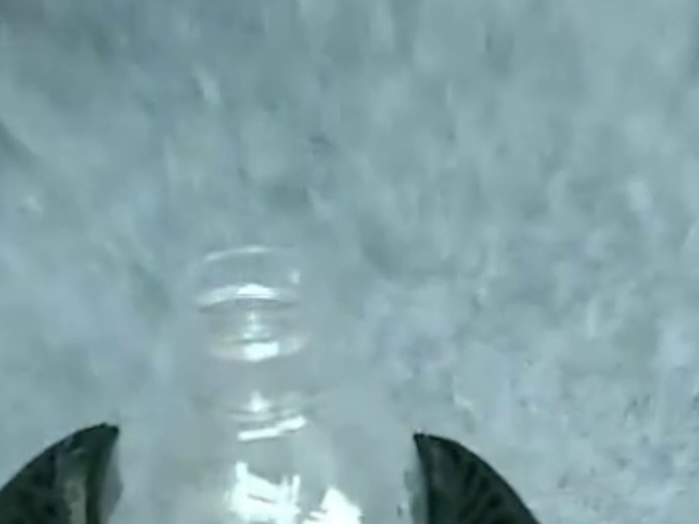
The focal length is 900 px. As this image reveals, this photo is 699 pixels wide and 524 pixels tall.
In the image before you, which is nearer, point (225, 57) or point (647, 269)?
point (225, 57)

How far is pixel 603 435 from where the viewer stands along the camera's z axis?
0.653 ft

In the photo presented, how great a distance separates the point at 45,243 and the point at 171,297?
0.027 metres

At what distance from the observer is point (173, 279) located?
0.587 ft

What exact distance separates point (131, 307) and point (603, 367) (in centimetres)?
9.9

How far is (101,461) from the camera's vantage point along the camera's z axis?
11.4 cm

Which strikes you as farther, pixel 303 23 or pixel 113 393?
pixel 113 393

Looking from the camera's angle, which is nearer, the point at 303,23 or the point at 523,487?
the point at 303,23

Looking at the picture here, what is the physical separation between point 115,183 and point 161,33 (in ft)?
0.097

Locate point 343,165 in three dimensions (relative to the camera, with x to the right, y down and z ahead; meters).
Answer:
(-0.001, -0.019, 0.175)

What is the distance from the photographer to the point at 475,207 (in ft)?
0.589

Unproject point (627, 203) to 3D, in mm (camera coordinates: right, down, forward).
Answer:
(54, -11, 182)

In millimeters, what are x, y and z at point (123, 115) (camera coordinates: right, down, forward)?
(-42, -28, 168)

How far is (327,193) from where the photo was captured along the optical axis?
0.176m

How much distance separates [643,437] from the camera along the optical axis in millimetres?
200

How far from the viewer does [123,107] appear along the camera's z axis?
6.60 inches

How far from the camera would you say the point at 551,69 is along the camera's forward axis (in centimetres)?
17.2

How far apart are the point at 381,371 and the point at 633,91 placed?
7.3 centimetres

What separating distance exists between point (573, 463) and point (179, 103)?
0.375 ft

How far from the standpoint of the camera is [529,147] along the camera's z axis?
17.7 centimetres
